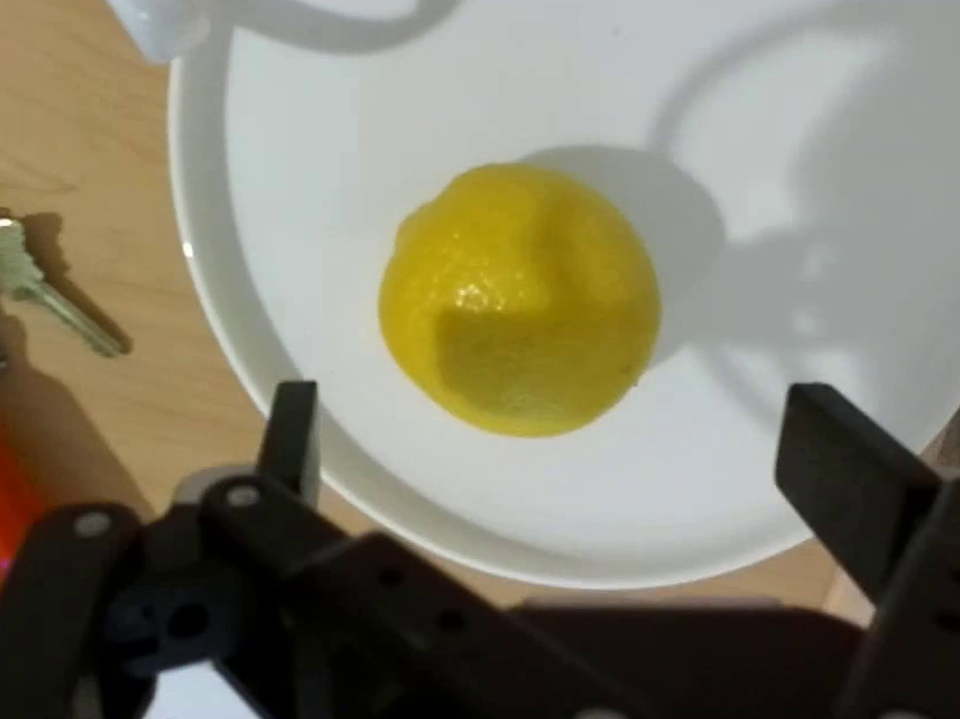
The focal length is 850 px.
Tell me which of the brass-coloured key and the lemon is more distant from the lens.
the brass-coloured key
10 centimeters of clearance, enough for the lemon?
yes
